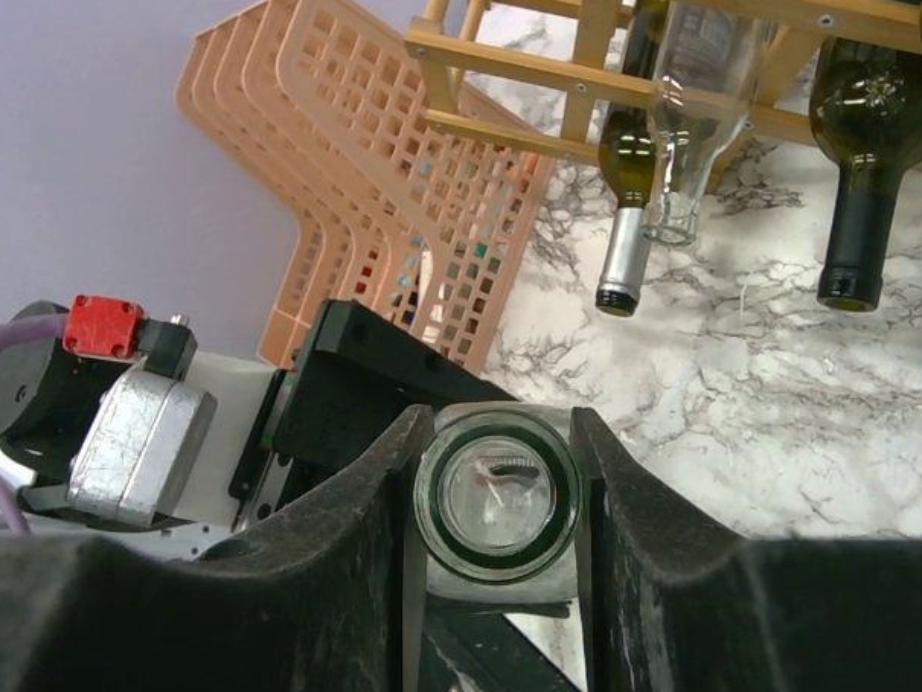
If someone looks at this photo as it is, which side, right or left, should they search for the dark green bottle located at x=886, y=108? right
If you stood behind the camera looking the way it points, which hand would be on the side of the light-brown wooden lattice wine rack located at x=817, y=9: left or right? right
If x were measured leftward from the right edge, which of the dark green bottle located at x=886, y=108 and the image centre would have the higher x, the object or the centre? the centre
